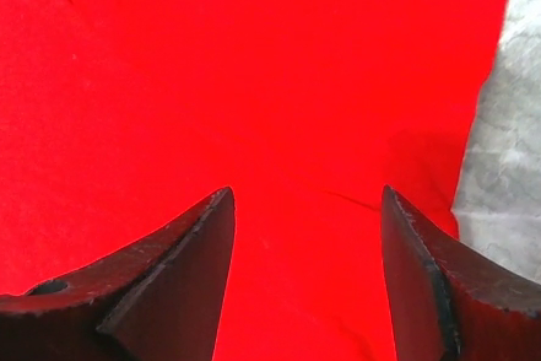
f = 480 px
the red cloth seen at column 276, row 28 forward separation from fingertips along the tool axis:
9.0 cm
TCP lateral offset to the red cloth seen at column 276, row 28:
left: 1.5 cm
